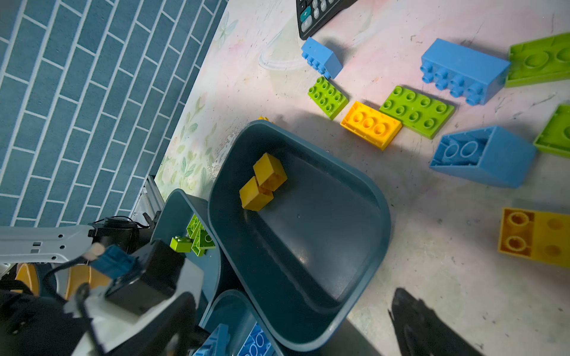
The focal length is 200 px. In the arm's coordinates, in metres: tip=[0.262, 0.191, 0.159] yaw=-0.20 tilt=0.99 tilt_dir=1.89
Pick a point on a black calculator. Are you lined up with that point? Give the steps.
Black calculator: at (311, 20)
Going straight down, the gripper lands at: (374, 279)
Gap right in the picture ≈ -0.036 m
Gap up in the picture ≈ 0.364 m
Picture right, in the arm's axes = (cos(yaw), sin(yaw)) = (cos(-0.20), sin(-0.20)) = (0.980, -0.199)
Picture up, in the arm's axes = (-sin(yaw), cos(yaw)) = (0.199, 0.980)
Move = gap right × picture right + gap up × picture up = -0.036 × (0.980, -0.199) + 0.364 × (0.199, 0.980) = (0.037, 0.364) m
New position = tip + move = (0.262, 0.191) + (0.037, 0.364) = (0.299, 0.555) m
Length of the move = √(0.037² + 0.364²) = 0.366 m
Lined up (within 0.02 m)? 0.366 ≥ 0.02, so no
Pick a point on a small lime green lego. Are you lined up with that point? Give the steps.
Small lime green lego: at (323, 93)
Going straight down, the gripper lands at: (374, 279)
Gap right in the picture ≈ -0.031 m
Gap up in the picture ≈ 0.230 m
Picture right, in the arm's axes = (cos(yaw), sin(yaw)) = (cos(-0.20), sin(-0.20)) = (0.980, -0.199)
Picture up, in the arm's axes = (-sin(yaw), cos(yaw)) = (0.199, 0.980)
Move = gap right × picture right + gap up × picture up = -0.031 × (0.980, -0.199) + 0.230 × (0.199, 0.980) = (0.015, 0.232) m
New position = tip + move = (0.262, 0.191) + (0.015, 0.232) = (0.277, 0.423) m
Length of the move = √(0.015² + 0.232²) = 0.232 m
Lined up (within 0.02 m)? 0.232 ≥ 0.02, so no
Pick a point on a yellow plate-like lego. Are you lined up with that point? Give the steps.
Yellow plate-like lego: at (365, 121)
Going straight down, the gripper lands at: (374, 279)
Gap right in the picture ≈ 0.018 m, after correcting for the viewing angle (in raw pixels, the point is left of the landing spot)
Gap up in the picture ≈ 0.163 m
Picture right, in the arm's axes = (cos(yaw), sin(yaw)) = (cos(-0.20), sin(-0.20)) = (0.980, -0.199)
Picture up, in the arm's axes = (-sin(yaw), cos(yaw)) = (0.199, 0.980)
Move = gap right × picture right + gap up × picture up = 0.018 × (0.980, -0.199) + 0.163 × (0.199, 0.980) = (0.050, 0.156) m
New position = tip + move = (0.262, 0.191) + (0.050, 0.156) = (0.312, 0.347) m
Length of the move = √(0.050² + 0.156²) = 0.164 m
Lined up (within 0.02 m)? 0.164 ≥ 0.02, so no
